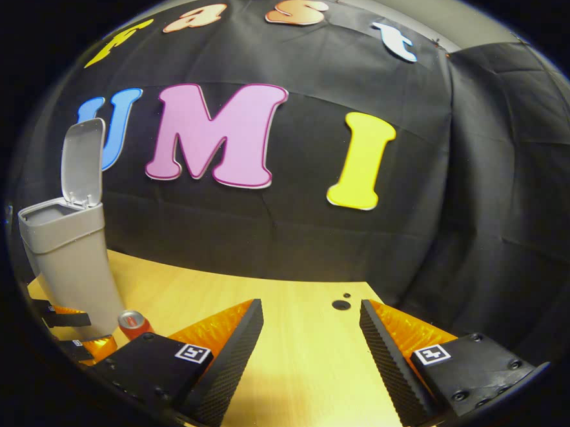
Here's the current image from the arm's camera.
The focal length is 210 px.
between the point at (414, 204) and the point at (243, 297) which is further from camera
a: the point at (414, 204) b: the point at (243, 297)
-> a: the point at (414, 204)
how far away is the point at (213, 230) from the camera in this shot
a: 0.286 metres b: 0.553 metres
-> b: 0.553 metres
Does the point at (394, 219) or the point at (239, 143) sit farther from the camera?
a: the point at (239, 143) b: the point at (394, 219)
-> b: the point at (394, 219)
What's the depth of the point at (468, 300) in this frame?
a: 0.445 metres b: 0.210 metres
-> a: 0.445 metres
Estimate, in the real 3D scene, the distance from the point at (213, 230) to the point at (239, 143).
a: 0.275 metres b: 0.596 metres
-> a: 0.275 metres
